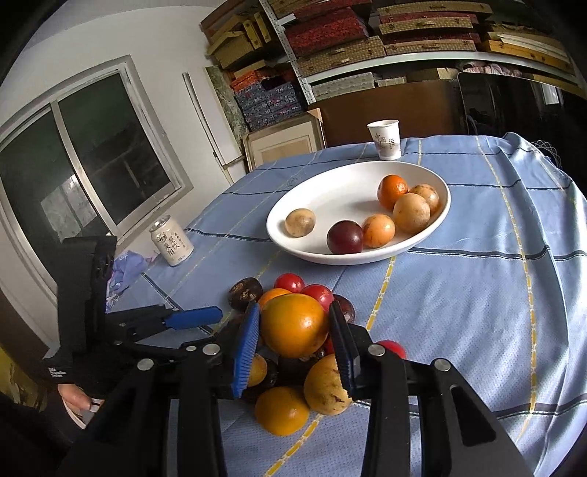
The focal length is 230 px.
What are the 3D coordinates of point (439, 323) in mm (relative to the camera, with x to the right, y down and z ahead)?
(121, 61, 154)

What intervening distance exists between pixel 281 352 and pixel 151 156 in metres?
1.574

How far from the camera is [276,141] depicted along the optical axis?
1.435m

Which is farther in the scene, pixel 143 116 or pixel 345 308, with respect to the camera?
pixel 143 116

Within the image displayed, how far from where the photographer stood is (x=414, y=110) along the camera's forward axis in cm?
93.1

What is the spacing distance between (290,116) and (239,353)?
1.663m

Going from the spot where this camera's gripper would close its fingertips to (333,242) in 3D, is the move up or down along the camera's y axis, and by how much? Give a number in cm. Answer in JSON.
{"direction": "up", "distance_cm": 4.4}

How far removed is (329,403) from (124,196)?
151.3cm

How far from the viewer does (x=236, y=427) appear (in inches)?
5.48

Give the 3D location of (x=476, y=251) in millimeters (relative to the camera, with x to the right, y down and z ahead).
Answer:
(196, 2, 187)

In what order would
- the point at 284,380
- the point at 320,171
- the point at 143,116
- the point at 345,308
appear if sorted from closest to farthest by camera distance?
1. the point at 284,380
2. the point at 345,308
3. the point at 320,171
4. the point at 143,116

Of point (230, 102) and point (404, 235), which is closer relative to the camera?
point (404, 235)

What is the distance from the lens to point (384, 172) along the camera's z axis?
35.5 cm

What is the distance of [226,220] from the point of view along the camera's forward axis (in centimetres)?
49.1

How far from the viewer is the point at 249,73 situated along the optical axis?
4.282ft

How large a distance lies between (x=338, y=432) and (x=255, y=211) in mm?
418

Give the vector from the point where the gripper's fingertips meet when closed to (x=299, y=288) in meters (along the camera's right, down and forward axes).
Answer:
(0.004, 0.001, 0.094)

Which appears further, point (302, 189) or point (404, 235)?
point (302, 189)

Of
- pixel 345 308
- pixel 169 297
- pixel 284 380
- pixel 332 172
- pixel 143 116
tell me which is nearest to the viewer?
pixel 284 380

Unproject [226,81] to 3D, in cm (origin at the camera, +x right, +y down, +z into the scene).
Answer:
(-55.1, -134.8, 137.3)

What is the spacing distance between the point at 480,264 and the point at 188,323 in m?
0.304

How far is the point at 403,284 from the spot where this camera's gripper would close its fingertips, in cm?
12.6

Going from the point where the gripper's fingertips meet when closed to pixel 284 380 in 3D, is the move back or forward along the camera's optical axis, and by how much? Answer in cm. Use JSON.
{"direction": "forward", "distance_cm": 2.8}

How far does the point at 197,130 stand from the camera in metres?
1.326

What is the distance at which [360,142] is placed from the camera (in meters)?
1.212

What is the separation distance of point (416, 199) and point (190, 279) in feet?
1.159

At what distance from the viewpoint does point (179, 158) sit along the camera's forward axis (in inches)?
50.20
